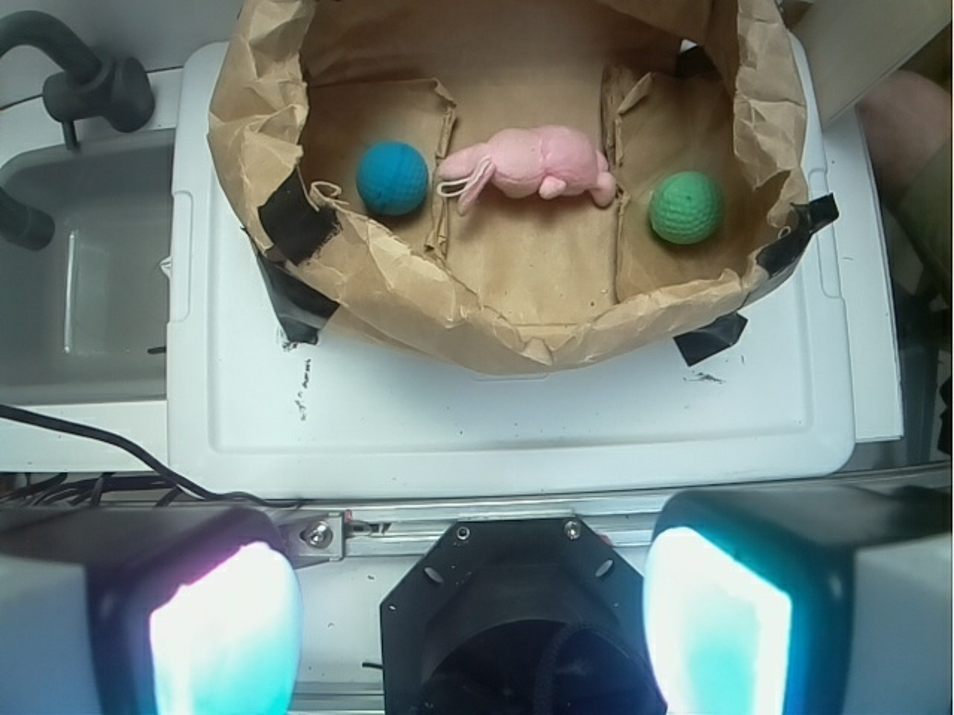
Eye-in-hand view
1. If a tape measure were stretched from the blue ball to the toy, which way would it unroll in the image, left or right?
Right
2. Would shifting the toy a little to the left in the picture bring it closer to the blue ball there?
Yes
